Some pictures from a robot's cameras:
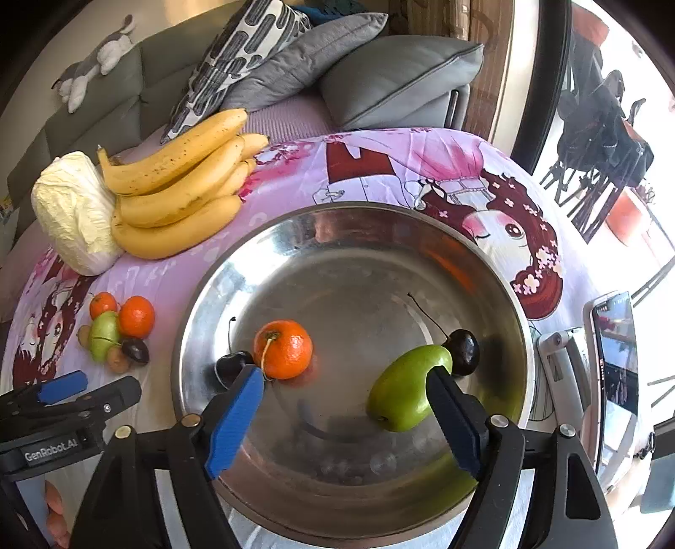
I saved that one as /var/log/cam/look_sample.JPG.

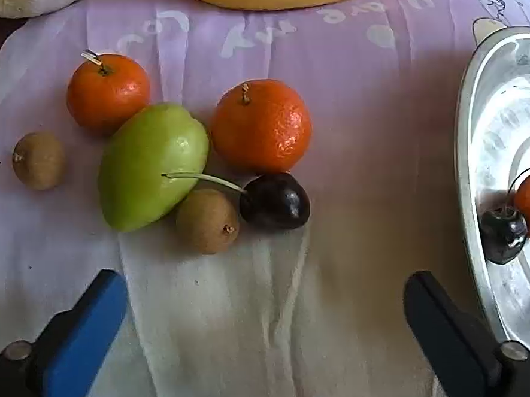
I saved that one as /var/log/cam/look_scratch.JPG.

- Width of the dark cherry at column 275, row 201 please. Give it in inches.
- 1.1 inches
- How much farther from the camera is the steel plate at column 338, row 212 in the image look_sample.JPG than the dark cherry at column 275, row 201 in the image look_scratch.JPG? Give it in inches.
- 2.5 inches
